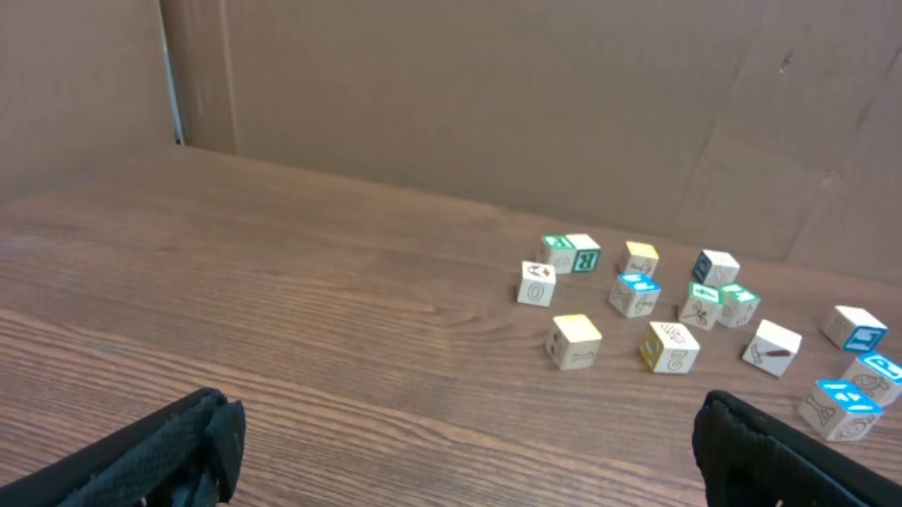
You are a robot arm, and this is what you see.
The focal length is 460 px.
Input: Vertically in the frame, which direction is the green-faced cube located at <740, 300> from the blue-faced cube located at <837, 409>: down or up?
Output: up
Input: which way from the gripper is the blue-faced cube located at <837, 409> in the image, left or right?
Output: right
Input: is the robot's gripper to the right of the wooden cube located at <574, 338>?
Output: No
Input: Given the location of the green-faced cube located at <740, 300>, what camera-frame translation (left/right, up/down, forward/back) would bring the wooden cube located at <574, 338> to it? Measure in meters. Positive means left and up and forward.
Output: -0.177, +0.021, +0.078
